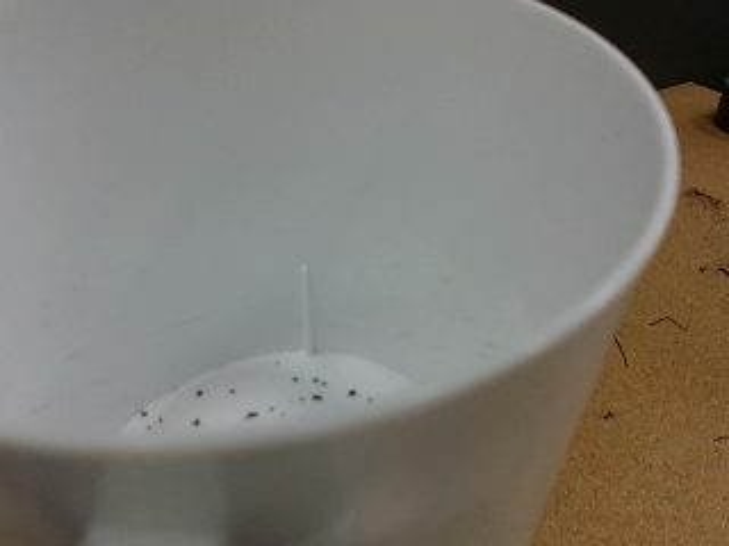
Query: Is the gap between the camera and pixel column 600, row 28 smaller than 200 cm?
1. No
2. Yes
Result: 2.
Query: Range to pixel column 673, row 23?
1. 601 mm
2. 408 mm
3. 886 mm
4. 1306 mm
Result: 3.
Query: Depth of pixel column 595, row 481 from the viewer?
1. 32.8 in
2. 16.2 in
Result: 2.
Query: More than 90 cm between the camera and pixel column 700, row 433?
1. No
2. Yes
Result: 1.
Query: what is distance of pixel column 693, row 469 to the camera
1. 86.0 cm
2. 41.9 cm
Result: 2.
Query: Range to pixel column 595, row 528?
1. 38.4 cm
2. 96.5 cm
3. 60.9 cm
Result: 1.
